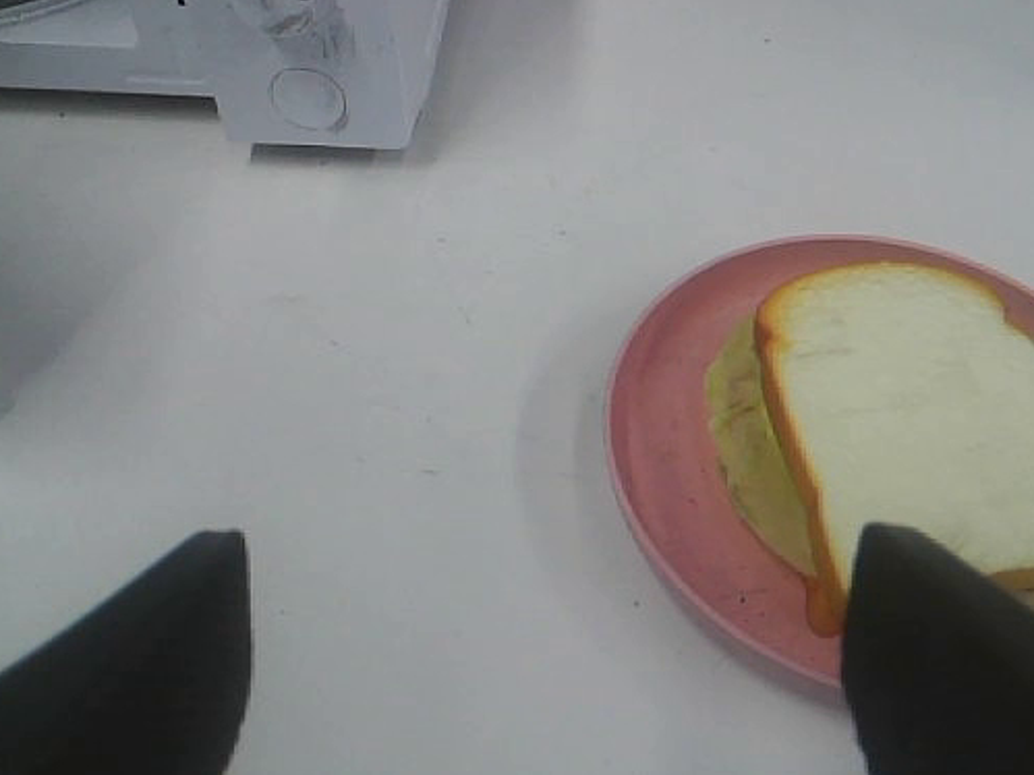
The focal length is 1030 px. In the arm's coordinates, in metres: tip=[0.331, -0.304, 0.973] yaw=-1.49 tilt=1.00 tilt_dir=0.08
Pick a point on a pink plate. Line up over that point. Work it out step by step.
Pink plate: pixel (664, 438)
Spot straight below the gripper: below the image
Gap right in the image: about 0.054 m
Gap up in the image: about 0.167 m
Image right, in the arm's axes = (cos(yaw), sin(yaw)) = (cos(-1.49), sin(-1.49)) = (0.081, -0.997)
Image up, in the arm's axes = (-sin(yaw), cos(yaw)) = (0.997, 0.081)
Move = gap right * image right + gap up * image up = 0.054 * (0.081, -0.997) + 0.167 * (0.997, 0.081) = (0.171, -0.040) m
Goal = tip + move = (0.331, -0.304) + (0.171, -0.040) = (0.502, -0.344) m
Length of the move = sqrt(0.171^2 + (-0.040)^2) = 0.176 m
Lined up before the move (within 0.02 m)? 0.176 >= 0.02, so no
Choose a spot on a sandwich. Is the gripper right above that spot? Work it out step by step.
Sandwich: pixel (923, 423)
Spot straight below the gripper: below the image
Gap right in the image: about 0.138 m
Gap up in the image: about 0.145 m
Image right, in the arm's axes = (cos(yaw), sin(yaw)) = (cos(-1.49), sin(-1.49)) = (0.081, -0.997)
Image up, in the arm's axes = (-sin(yaw), cos(yaw)) = (0.997, 0.081)
Move = gap right * image right + gap up * image up = 0.138 * (0.081, -0.997) + 0.145 * (0.997, 0.081) = (0.156, -0.126) m
Goal = tip + move = (0.331, -0.304) + (0.156, -0.126) = (0.487, -0.430) m
Length of the move = sqrt(0.156^2 + (-0.126)^2) = 0.201 m
Lined up (within 0.02 m)? 0.201 >= 0.02, so no
